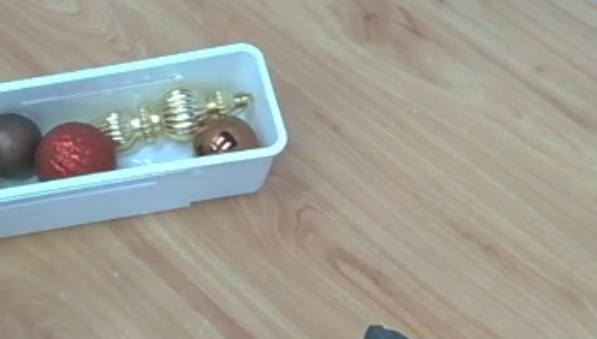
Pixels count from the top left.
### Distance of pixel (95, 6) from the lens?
64 cm

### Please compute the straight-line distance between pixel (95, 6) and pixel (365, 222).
30 cm

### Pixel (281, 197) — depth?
56 cm

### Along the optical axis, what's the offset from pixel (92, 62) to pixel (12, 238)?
-10 cm

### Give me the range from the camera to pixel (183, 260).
52 cm

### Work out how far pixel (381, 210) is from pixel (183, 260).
15 cm

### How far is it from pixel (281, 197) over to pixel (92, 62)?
20 cm

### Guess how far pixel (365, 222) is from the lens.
55 cm

